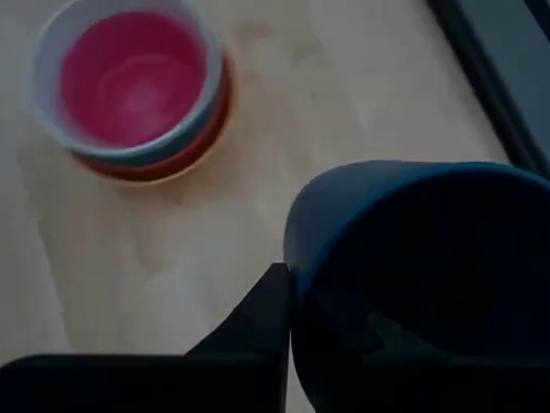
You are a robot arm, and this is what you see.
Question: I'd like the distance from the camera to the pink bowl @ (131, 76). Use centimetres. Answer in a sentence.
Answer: The range from the camera to the pink bowl @ (131, 76) is 37.5 centimetres.

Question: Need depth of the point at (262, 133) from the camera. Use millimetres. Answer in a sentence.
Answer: The point at (262, 133) has a depth from the camera of 396 millimetres.

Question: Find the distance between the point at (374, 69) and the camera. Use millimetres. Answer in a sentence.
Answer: From where the picture was taken, the point at (374, 69) is about 406 millimetres away.

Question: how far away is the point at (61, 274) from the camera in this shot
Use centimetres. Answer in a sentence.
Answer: In this image, the depth of the point at (61, 274) is roughly 37.2 centimetres.

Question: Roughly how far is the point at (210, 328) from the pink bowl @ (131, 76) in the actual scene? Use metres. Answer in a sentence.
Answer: The distance separating the point at (210, 328) and the pink bowl @ (131, 76) is roughly 0.266 metres.

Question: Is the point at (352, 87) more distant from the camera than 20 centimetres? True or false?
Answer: True.

